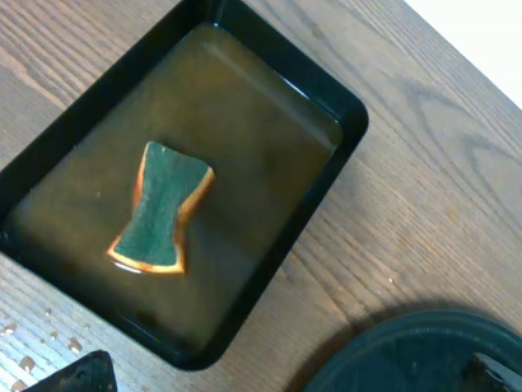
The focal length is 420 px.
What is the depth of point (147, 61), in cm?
33.3
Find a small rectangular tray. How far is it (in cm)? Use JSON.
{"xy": [302, 75], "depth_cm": 37.4}
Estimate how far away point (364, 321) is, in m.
0.369
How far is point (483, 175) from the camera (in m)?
0.453
